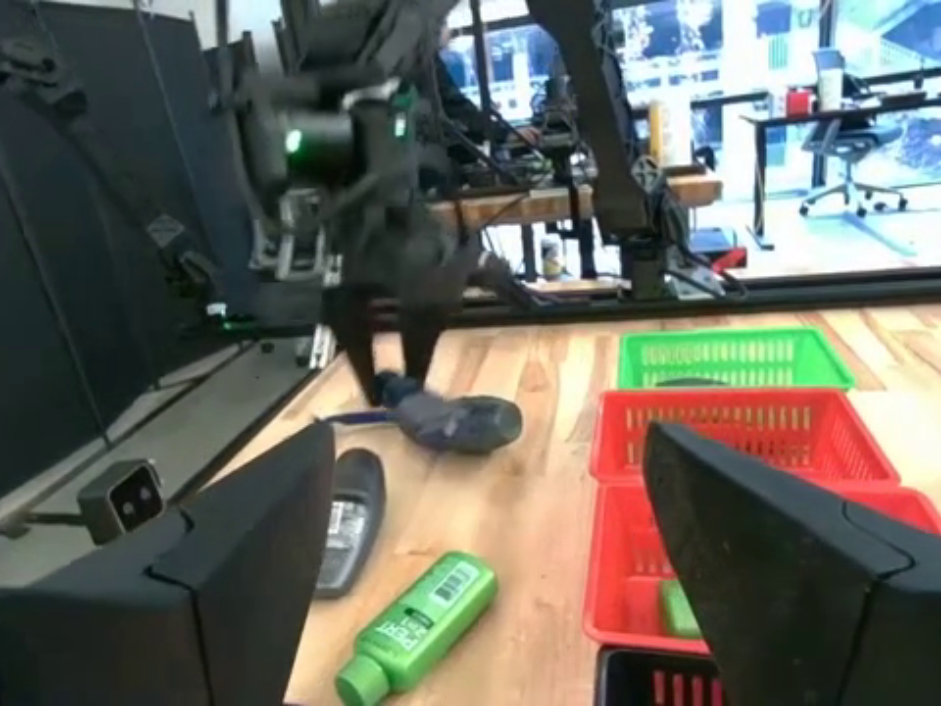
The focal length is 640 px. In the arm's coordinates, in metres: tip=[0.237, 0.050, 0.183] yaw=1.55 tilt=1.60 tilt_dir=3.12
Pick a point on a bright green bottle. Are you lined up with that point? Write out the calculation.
Bright green bottle: pixel (404, 640)
Where the gripper would land if it went straight down: below the picture
Error right in the picture: about -0.060 m
Error up in the picture: about 0.148 m
Picture right, in the arm's axes = (cos(yaw), sin(yaw)) = (cos(1.55), sin(1.55)) = (0.021, 1.000)
Picture up, in the arm's axes = (-sin(yaw), cos(yaw)) = (-1.000, 0.021)
Move = error right * picture right + error up * picture up = -0.060 * (0.021, 1.000) + 0.148 * (-1.000, 0.021) = (-0.149, -0.057) m
Goal = tip + move = (0.237, 0.050) + (-0.149, -0.057) = (0.088, -0.007) m
Length of the move = sqrt((-0.149)^2 + (-0.057)^2) = 0.160 m
Lined up (within 0.02 m)? 0.160 >= 0.02, so no
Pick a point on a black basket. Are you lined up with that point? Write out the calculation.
Black basket: pixel (645, 677)
Where the gripper would land if it went straight down: below the picture
Error right in the picture: about 0.041 m
Error up in the picture: about 0.093 m
Picture right, in the arm's axes = (cos(yaw), sin(yaw)) = (cos(1.55), sin(1.55)) = (0.021, 1.000)
Picture up, in the arm's axes = (-sin(yaw), cos(yaw)) = (-1.000, 0.021)
Move = error right * picture right + error up * picture up = 0.041 * (0.021, 1.000) + 0.093 * (-1.000, 0.021) = (-0.092, 0.043) m
Goal = tip + move = (0.237, 0.050) + (-0.092, 0.043) = (0.145, 0.093) m
Length of the move = sqrt((-0.092)^2 + 0.043^2) = 0.102 m
Lined up (within 0.02 m)? 0.102 >= 0.02, so no
